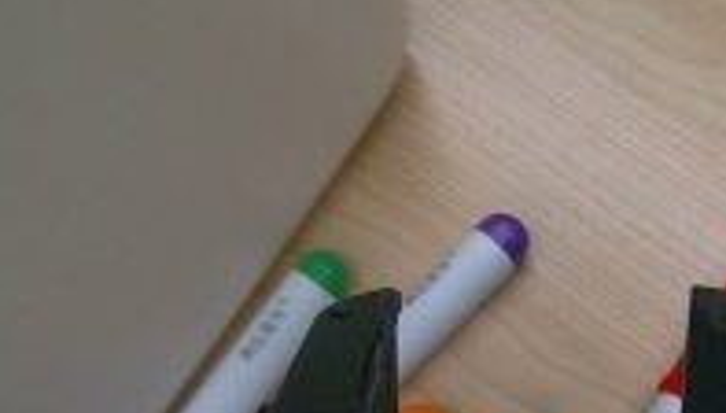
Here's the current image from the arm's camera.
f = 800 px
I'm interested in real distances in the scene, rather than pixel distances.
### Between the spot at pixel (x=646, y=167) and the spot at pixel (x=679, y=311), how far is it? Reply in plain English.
A straight line from the spot at pixel (x=679, y=311) to the spot at pixel (x=646, y=167) would be 4.1 cm long.

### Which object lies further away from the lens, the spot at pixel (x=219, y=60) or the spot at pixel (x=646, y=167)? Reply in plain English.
In terms of distance to the camera, between the spot at pixel (x=219, y=60) and the spot at pixel (x=646, y=167) the larger belongs to the spot at pixel (x=646, y=167).

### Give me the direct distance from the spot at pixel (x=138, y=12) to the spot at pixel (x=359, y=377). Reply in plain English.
The distance separating the spot at pixel (x=138, y=12) and the spot at pixel (x=359, y=377) is roughly 7.8 cm.

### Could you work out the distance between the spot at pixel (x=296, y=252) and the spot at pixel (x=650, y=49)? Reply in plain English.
The real-world distance between the spot at pixel (x=296, y=252) and the spot at pixel (x=650, y=49) is approximately 11.5 cm.

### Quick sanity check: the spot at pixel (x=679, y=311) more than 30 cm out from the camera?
No

